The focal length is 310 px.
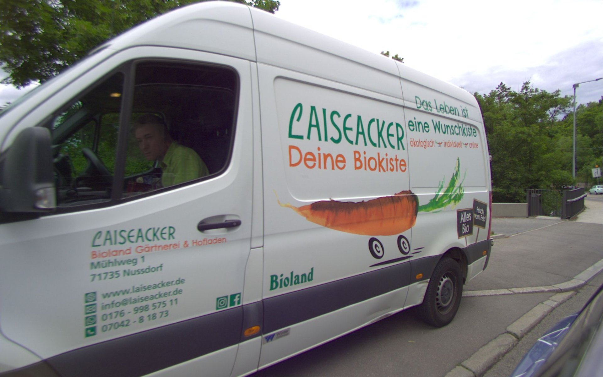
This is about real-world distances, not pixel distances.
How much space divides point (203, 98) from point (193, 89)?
0.07 meters

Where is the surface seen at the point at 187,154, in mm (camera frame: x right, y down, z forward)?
(-664, -177, 1874)

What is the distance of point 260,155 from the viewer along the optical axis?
67.0 inches

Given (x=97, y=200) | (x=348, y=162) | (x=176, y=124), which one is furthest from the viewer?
(x=348, y=162)

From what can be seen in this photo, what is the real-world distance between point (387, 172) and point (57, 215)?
2194 mm

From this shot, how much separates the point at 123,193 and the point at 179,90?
663 mm

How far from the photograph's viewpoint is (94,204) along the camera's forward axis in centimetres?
135

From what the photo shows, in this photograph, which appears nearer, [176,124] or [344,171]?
[176,124]

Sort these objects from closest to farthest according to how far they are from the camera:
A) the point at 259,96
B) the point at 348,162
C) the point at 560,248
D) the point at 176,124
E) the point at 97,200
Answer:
the point at 97,200, the point at 259,96, the point at 176,124, the point at 348,162, the point at 560,248

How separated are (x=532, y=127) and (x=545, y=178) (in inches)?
325

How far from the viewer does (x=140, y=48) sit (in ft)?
4.93

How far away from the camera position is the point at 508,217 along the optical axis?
1441cm

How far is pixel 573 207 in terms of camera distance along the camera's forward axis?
1471cm

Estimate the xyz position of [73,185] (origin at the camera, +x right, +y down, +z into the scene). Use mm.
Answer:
(-982, 2, 1367)

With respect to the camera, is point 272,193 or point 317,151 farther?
point 317,151

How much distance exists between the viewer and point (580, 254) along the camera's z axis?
6.78 meters

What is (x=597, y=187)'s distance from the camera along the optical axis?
51.9 meters

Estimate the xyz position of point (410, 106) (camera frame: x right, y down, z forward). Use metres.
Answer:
(1.06, -0.71, 2.92)

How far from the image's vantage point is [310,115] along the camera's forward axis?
2010mm

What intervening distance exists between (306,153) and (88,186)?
1.18 meters

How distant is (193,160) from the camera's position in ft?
5.38

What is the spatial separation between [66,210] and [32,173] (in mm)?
189

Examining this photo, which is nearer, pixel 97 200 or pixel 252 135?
pixel 97 200
